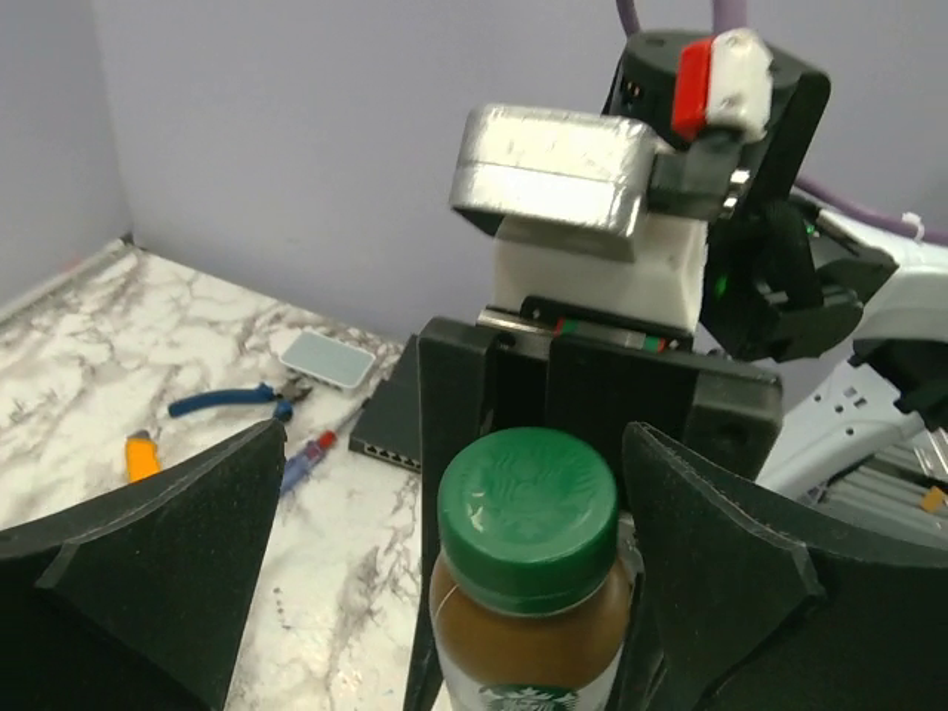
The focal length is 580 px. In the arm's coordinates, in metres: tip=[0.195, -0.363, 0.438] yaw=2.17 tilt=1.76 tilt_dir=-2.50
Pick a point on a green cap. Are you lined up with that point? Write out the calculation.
Green cap: at (528, 511)
Where the gripper would land if it went straight down: below the image
Error right in the image ≈ 0.018 m
Error up in the image ≈ -0.022 m (as if seen from straight overhead; perspective puts the point's pixel above the landing spot)
Image right, in the arm's axes = (cos(yaw), sin(yaw)) = (cos(2.17), sin(2.17)) = (-0.564, 0.826)
Image up, in the arm's axes = (-sin(yaw), cos(yaw)) = (-0.826, -0.564)
Move = error right × image right + error up × image up = 0.018 × (-0.564, 0.826) + (-0.022) × (-0.826, -0.564) = (0.008, 0.027) m
Target = tip + move = (0.195, -0.363) + (0.008, 0.027) = (0.203, -0.336) m
Length of the move = √(0.008² + 0.027²) = 0.028 m
Lined up (within 0.02 m)? 0.028 ≥ 0.02, so no
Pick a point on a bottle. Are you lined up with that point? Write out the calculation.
Bottle: at (531, 588)
Where the gripper would land if it went straight down: below the image
Error right in the image ≈ 0.019 m
Error up in the image ≈ -0.038 m (as if seen from straight overhead; perspective puts the point's pixel above the landing spot)
Image right, in the arm's axes = (cos(yaw), sin(yaw)) = (cos(2.17), sin(2.17)) = (-0.564, 0.826)
Image up, in the arm's axes = (-sin(yaw), cos(yaw)) = (-0.826, -0.564)
Move = error right × image right + error up × image up = 0.019 × (-0.564, 0.826) + (-0.038) × (-0.826, -0.564) = (0.021, 0.037) m
Target = tip + move = (0.195, -0.363) + (0.021, 0.037) = (0.216, -0.326) m
Length of the move = √(0.021² + 0.037²) = 0.043 m
Lined up (within 0.02 m)? 0.043 ≥ 0.02, so no
